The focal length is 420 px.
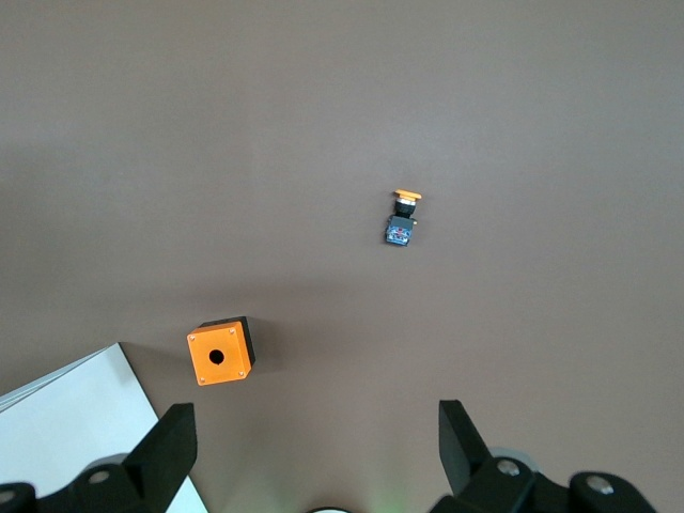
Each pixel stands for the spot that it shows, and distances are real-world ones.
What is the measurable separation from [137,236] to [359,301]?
0.356 m

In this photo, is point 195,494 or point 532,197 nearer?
point 532,197

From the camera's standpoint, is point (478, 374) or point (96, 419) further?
point (478, 374)

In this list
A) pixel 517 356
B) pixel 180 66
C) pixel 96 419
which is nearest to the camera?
pixel 96 419

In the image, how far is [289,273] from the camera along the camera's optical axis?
634mm

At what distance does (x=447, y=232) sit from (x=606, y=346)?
0.309m

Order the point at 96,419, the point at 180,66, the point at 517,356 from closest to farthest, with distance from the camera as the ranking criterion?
the point at 96,419 → the point at 180,66 → the point at 517,356

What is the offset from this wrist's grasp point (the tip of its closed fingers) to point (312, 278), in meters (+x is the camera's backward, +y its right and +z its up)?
(-0.471, -0.038, 0.029)

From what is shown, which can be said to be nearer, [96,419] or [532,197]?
[96,419]

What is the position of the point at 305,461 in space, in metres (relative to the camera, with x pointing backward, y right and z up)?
(-0.675, -0.064, -0.333)

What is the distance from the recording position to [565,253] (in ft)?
2.033

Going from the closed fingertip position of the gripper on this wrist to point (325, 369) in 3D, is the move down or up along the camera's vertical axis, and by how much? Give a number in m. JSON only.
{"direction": "down", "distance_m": 0.116}

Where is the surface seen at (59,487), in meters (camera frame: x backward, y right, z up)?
(-0.450, -0.312, -0.252)

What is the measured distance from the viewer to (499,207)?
0.613 m

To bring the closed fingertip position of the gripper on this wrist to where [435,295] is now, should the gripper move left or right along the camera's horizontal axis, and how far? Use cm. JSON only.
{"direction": "right", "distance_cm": 15.0}

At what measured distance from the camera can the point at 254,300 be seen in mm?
642

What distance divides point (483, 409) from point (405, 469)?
0.161 m

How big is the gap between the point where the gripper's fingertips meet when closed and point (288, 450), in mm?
576

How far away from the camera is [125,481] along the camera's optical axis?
0.335 feet

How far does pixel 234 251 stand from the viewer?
2.074 feet

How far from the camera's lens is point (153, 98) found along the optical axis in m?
0.605

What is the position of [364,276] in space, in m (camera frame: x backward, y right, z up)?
(-0.632, 0.031, -0.028)

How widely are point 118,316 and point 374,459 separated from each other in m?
0.471

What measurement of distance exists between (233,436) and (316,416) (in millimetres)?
142

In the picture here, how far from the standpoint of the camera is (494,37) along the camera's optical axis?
0.581m

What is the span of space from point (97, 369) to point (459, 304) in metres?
0.536

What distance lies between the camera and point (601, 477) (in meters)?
0.097
